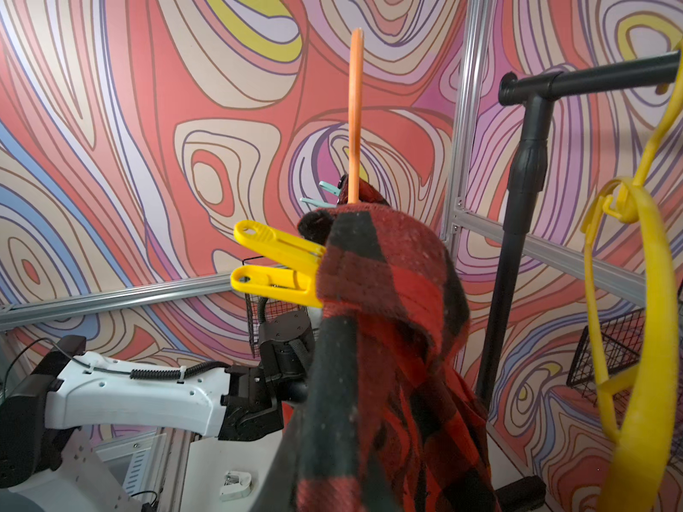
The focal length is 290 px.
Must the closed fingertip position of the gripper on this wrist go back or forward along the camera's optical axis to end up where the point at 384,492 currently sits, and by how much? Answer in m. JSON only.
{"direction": "back", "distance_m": 0.052}

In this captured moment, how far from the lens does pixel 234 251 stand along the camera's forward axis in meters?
0.64

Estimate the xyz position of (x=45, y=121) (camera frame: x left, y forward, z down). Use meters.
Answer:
(0.502, 0.460, -0.212)

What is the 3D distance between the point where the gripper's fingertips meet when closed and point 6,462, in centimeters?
38.8

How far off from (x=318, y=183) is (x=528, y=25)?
1.561 feet

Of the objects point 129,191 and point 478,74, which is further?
point 478,74

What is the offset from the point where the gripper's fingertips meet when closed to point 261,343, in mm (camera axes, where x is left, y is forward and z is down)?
(101, 256, 50)

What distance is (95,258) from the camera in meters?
0.55

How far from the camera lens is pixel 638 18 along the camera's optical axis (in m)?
0.41

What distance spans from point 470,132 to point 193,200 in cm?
63.7

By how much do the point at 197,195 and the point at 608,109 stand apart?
0.72 m

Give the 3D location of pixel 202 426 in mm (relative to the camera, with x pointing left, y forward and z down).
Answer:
(168, 338, 192)

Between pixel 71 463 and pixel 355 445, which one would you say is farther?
pixel 71 463

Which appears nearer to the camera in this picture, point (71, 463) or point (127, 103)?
point (71, 463)

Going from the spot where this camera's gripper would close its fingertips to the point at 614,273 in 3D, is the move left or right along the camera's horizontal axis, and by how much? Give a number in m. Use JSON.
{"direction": "right", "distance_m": 0.403}

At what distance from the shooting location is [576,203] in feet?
1.70

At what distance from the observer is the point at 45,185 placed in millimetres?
487

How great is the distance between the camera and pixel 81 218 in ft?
1.71

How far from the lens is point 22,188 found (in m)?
0.48

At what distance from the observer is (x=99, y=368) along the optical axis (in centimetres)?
31.9

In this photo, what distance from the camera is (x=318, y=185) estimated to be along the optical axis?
646 mm

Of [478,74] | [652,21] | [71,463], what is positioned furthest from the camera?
[478,74]

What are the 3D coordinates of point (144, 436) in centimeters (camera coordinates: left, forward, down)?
(50.1, 70.3, 42.7)

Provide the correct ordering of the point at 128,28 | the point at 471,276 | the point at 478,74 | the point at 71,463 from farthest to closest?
1. the point at 471,276
2. the point at 478,74
3. the point at 128,28
4. the point at 71,463

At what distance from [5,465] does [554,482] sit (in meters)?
0.88

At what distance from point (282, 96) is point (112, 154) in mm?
329

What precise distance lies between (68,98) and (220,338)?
525mm
